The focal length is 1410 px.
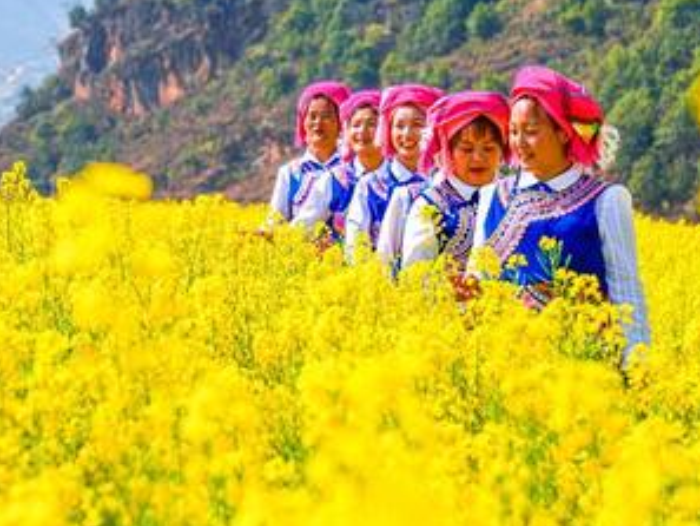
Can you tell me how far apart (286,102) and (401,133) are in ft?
202

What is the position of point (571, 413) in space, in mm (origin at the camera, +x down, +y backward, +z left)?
(400, -3798, -588)

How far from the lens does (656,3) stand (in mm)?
56052

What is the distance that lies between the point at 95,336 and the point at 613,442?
1.96m

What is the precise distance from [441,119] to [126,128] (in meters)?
72.0

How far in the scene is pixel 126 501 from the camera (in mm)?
3494

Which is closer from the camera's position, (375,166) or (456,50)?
(375,166)

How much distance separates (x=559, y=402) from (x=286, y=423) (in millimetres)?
910

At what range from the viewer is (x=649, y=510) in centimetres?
336

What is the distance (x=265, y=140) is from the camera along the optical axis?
6584 cm

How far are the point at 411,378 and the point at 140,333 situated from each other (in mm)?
1032

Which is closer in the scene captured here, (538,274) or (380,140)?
(538,274)

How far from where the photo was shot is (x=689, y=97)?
4541cm

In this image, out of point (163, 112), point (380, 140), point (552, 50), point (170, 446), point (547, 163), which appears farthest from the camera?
point (163, 112)

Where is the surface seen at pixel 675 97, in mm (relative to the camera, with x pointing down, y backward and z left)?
(-5493, -47212, -10791)

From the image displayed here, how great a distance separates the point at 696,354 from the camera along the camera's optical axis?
5671mm

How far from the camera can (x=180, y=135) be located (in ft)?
234

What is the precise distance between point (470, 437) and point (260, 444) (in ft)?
2.04

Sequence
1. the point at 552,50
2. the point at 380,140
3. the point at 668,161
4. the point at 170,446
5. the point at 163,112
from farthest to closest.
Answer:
the point at 163,112 > the point at 552,50 > the point at 668,161 > the point at 380,140 > the point at 170,446

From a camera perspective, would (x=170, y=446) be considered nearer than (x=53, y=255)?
Yes

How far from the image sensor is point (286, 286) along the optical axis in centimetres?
623

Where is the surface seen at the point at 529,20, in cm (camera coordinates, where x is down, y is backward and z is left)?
(-1060, -6159, -781)

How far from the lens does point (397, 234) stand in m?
6.69
